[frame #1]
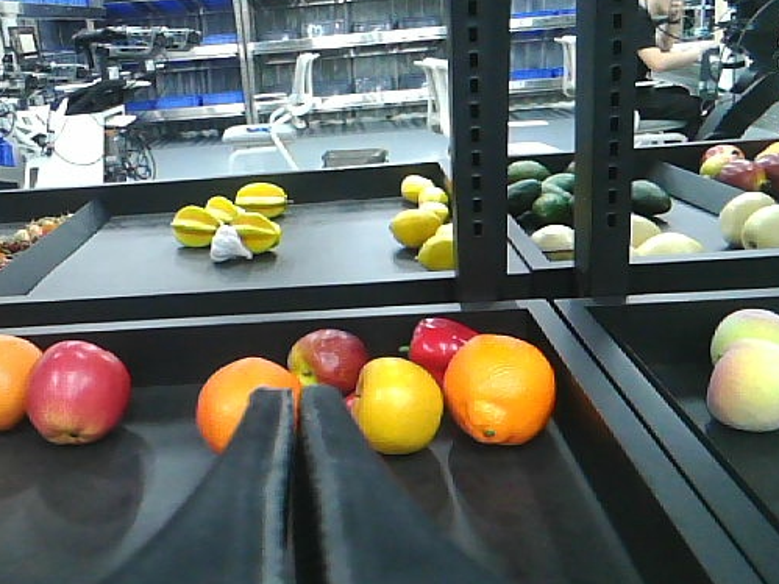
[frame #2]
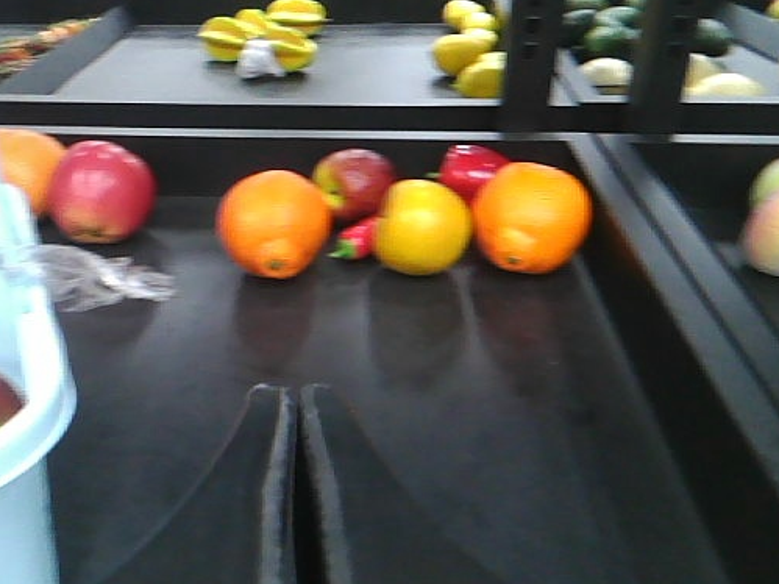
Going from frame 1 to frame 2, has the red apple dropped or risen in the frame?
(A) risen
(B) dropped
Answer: A
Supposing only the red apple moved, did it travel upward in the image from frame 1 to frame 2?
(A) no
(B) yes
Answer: B
